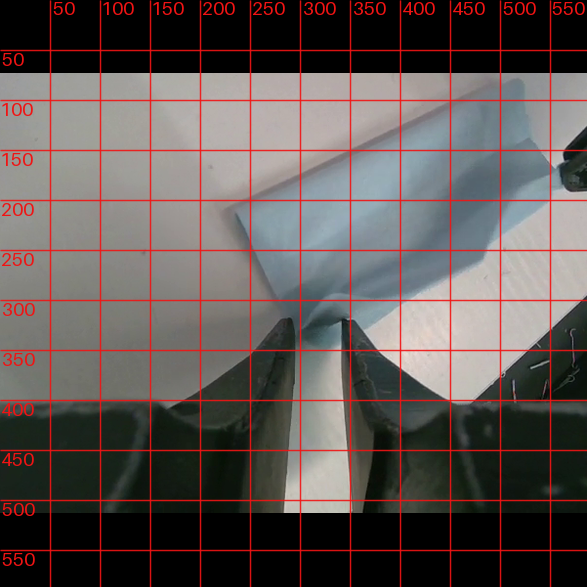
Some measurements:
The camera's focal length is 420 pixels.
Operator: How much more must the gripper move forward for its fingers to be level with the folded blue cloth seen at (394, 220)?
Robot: 4.4 centimeters
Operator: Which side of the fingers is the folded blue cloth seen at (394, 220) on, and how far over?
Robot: 3.1 centimeters to the right
